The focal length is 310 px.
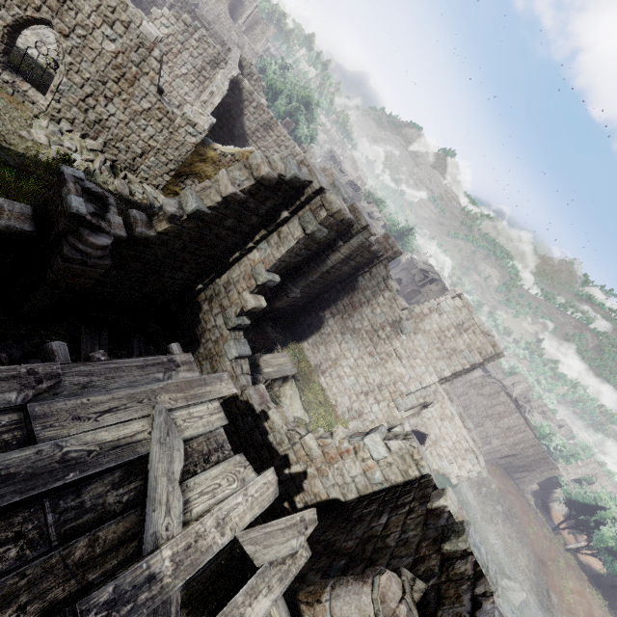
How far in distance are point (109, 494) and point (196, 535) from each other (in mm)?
940

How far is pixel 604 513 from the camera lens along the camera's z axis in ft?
131

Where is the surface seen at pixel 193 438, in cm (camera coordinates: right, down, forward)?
(-142, 160, 380)

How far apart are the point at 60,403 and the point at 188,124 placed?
15461 millimetres

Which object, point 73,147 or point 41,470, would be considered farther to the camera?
point 73,147

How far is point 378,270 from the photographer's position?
18.2 m

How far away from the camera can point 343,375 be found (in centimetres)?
1878

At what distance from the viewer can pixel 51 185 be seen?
23.3 ft

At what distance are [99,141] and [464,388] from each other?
50638 mm

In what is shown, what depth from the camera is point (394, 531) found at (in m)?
5.89

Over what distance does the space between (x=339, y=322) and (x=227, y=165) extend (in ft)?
35.6

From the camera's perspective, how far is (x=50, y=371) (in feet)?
9.84

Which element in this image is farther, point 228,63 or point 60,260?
point 228,63

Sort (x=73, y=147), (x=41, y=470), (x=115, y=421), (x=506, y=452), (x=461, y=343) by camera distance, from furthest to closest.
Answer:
(x=506, y=452)
(x=461, y=343)
(x=73, y=147)
(x=115, y=421)
(x=41, y=470)

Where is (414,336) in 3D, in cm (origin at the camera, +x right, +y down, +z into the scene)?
(746, 201, 2180)

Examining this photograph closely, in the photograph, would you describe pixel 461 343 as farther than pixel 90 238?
Yes

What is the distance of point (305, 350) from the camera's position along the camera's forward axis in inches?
796

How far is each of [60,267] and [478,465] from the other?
23.0m

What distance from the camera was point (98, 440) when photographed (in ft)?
9.62

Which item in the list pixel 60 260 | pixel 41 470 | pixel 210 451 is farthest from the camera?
pixel 60 260

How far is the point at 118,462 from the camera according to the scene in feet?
9.67

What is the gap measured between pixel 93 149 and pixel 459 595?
19493 millimetres

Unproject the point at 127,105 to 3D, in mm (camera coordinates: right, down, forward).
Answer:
(-8276, -9292, 14125)
